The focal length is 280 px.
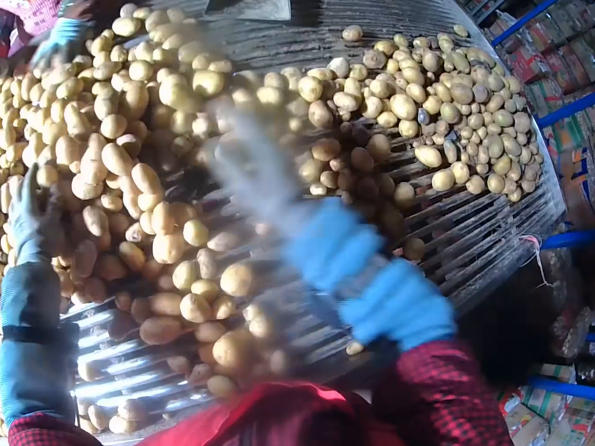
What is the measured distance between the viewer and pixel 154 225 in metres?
0.363

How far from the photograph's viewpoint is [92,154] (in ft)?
0.997

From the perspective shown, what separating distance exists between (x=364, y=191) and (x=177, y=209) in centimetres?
29.6

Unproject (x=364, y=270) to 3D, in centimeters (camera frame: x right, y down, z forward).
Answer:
(7.3, 5.1, 29.4)

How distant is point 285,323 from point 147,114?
0.403m

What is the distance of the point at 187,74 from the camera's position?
1.412ft

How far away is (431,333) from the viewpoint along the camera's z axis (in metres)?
0.253

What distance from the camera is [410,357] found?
0.764 ft

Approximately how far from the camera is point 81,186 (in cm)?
32.3

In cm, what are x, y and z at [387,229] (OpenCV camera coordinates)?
(15.8, 0.9, 47.2)

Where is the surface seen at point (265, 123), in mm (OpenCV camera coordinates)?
(-50, -165, 434)

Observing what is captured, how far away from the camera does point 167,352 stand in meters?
0.385

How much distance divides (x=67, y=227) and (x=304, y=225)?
1.223ft

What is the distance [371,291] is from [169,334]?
0.954 ft

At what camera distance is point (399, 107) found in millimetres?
480

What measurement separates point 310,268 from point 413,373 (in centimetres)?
16.1

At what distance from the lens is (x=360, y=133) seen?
48.5 centimetres
